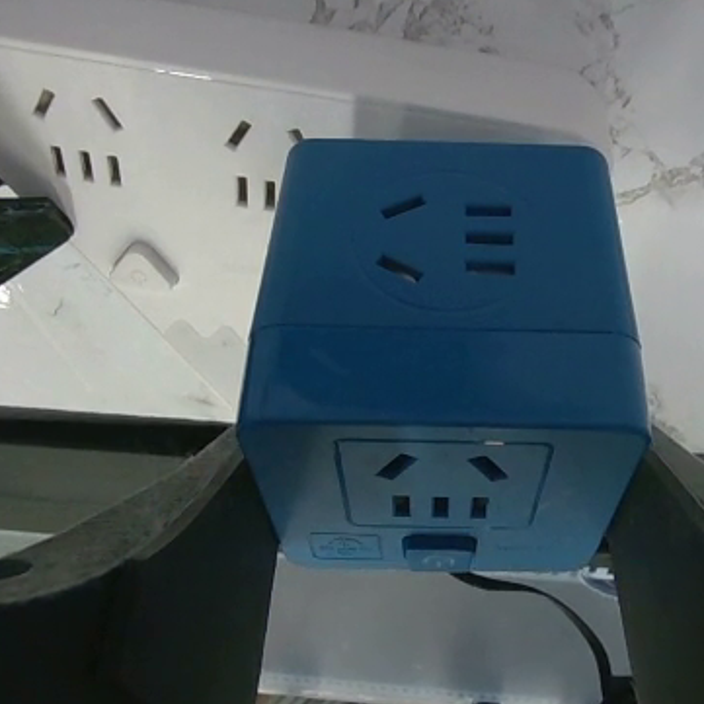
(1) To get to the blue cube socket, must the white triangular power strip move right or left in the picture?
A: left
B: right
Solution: B
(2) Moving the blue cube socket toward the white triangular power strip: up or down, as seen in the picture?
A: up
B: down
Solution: A
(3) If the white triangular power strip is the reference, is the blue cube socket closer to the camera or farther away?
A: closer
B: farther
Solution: A
